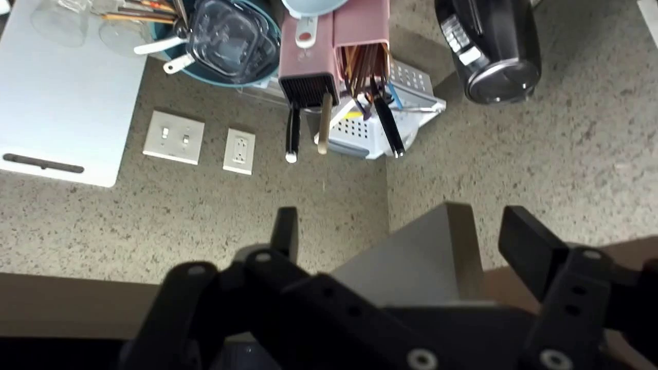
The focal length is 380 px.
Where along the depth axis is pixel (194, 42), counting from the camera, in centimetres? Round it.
about 75 cm
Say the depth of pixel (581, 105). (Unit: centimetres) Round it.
about 65 cm
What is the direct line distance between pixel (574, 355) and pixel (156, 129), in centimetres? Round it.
about 91 cm
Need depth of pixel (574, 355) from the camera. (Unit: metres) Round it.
about 0.07 m
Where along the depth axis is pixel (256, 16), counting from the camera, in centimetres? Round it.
about 68 cm
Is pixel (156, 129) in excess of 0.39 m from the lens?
yes
